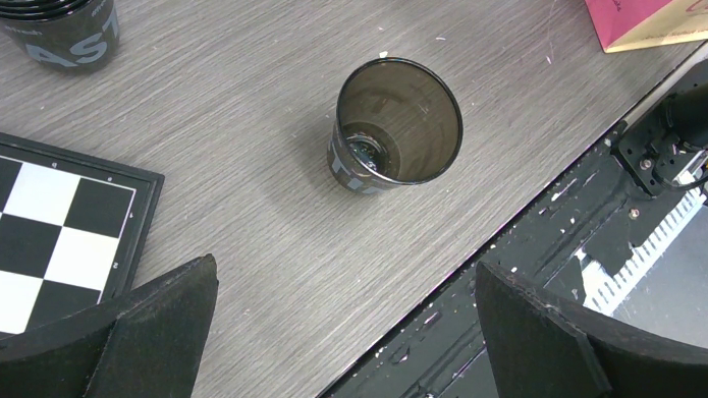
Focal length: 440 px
In which direction and by how much should the end effector translate sideways to align with the chessboard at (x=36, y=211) in millimeters? Return JSON. Count left as positive. Answer: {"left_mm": 204}
Could you tell me how far to the left or right the cup at (x=398, y=124) is from the fingers in millimeters? Return JSON. Positive means left. Answer: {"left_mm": -39}
Measured only along the gripper's pointing direction, how far away from the fingertips is the cup at (x=398, y=124) in millimeters? Return JSON. Answer: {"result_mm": 197}
Advance the TCP 50 mm along its approach direction: would it remain short of the chessboard? Return JSON. Answer: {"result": true}
